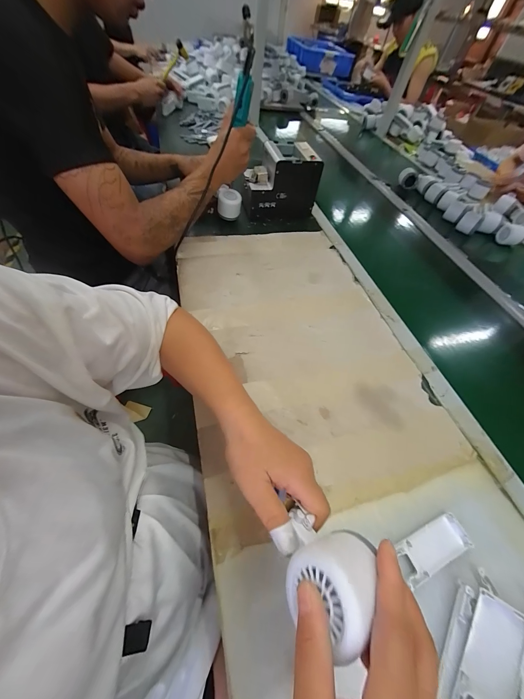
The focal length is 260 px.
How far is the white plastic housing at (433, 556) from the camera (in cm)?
31.3
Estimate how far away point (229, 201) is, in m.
0.65
